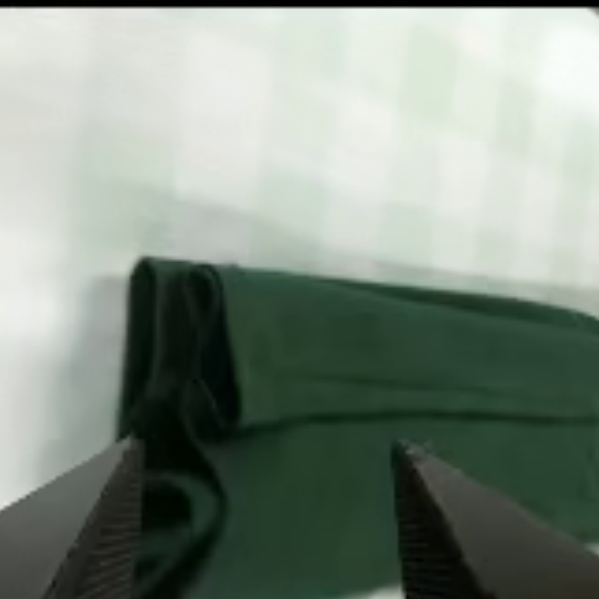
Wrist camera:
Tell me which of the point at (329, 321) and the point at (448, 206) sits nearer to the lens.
I'd say the point at (329, 321).

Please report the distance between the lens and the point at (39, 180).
That's 0.26 m.

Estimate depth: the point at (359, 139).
The point at (359, 139) sits about 0.37 m away.

